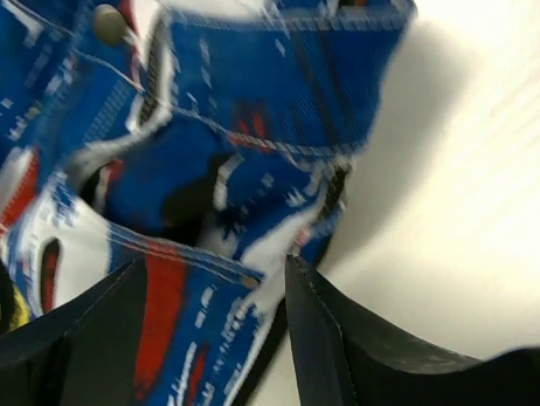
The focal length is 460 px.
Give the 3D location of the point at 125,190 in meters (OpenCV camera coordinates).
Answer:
(-0.058, -0.005, 0.183)

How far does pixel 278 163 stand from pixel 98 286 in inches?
2.75

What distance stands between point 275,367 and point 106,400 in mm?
131

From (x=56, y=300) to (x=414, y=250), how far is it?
15.9 centimetres

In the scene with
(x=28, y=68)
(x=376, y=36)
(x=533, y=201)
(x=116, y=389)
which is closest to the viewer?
(x=116, y=389)

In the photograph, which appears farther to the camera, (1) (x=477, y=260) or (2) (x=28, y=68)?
(2) (x=28, y=68)

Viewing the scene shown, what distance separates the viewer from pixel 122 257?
0.20 metres

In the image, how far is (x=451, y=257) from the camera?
0.18 metres

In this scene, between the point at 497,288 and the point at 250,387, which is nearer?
the point at 497,288

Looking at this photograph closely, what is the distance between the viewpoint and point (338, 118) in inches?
5.72

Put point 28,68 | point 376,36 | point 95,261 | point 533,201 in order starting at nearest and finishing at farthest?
point 376,36 < point 533,201 < point 95,261 < point 28,68

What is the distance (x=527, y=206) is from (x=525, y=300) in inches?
1.33

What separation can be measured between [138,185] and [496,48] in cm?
13.9

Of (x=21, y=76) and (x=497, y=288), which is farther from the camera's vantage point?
(x=21, y=76)

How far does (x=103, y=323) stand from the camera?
0.10 meters

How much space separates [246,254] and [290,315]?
1.91 inches

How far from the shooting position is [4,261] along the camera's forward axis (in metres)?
0.24

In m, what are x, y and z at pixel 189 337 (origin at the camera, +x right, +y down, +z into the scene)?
(-0.037, 0.062, 0.210)

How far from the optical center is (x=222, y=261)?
0.18 metres

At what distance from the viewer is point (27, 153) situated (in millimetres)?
256

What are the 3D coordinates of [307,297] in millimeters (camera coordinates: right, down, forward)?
(9, 22, 108)

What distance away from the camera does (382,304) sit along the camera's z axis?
0.19m

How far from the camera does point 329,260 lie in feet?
0.66
